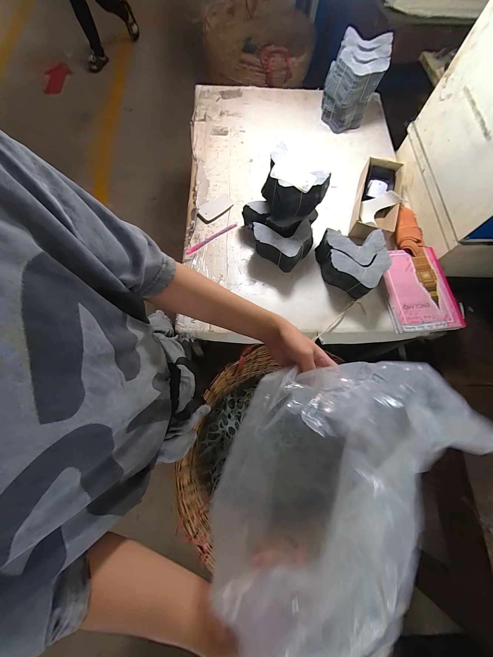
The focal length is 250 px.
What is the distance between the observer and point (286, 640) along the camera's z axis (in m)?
0.22

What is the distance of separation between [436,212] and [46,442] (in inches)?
38.88

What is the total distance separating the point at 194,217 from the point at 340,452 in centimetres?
74.6

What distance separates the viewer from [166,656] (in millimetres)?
1067

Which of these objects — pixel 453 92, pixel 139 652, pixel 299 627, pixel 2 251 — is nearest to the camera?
pixel 2 251

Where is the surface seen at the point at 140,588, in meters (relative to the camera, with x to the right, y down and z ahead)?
(-0.136, 0.335, 0.316)

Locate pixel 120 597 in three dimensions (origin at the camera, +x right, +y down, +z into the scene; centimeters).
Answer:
(-15.8, 33.7, 30.8)

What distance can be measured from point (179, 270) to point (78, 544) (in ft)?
1.15

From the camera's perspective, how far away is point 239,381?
3.515 feet

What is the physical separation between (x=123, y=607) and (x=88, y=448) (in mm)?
234

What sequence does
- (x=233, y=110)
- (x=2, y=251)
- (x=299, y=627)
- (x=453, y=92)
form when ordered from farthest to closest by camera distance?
(x=233, y=110)
(x=453, y=92)
(x=299, y=627)
(x=2, y=251)

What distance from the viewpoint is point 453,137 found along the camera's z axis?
26.31 inches

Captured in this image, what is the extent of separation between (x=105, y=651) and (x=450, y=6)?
11.977 feet

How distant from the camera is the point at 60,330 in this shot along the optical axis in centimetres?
21.9

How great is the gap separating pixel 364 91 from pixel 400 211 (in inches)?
16.29

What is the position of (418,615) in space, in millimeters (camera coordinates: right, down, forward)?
(789, 1315, 1124)

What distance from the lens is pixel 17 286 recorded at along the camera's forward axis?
194mm

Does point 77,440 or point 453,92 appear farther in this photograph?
point 453,92

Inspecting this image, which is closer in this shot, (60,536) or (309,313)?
(60,536)

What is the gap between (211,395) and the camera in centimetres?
94.8

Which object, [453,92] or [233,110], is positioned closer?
[453,92]

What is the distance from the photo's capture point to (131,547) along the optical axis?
345 mm

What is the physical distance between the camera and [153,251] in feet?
1.20
